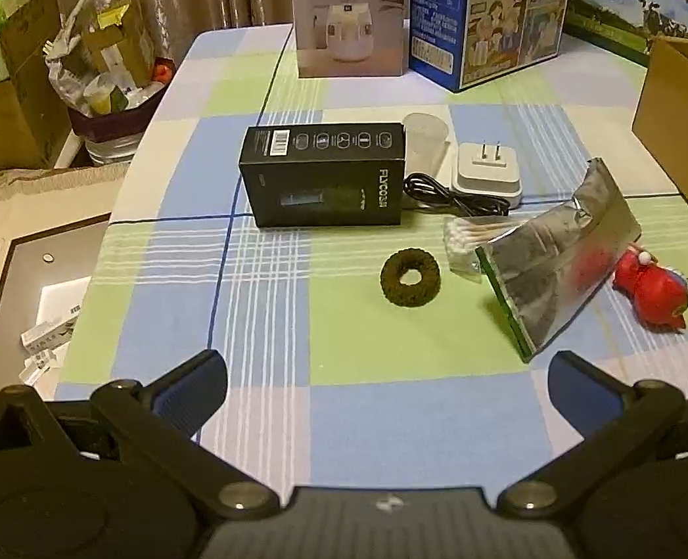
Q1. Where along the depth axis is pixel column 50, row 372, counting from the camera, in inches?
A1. 24.0 inches

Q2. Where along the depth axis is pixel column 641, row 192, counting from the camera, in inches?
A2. 16.8 inches

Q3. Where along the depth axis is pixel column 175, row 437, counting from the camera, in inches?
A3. 3.0 inches

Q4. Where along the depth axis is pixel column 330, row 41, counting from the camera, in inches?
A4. 21.6 inches

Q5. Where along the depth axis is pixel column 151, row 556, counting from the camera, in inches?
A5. 2.0 inches

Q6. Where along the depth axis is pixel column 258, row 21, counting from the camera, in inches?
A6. 57.6 inches

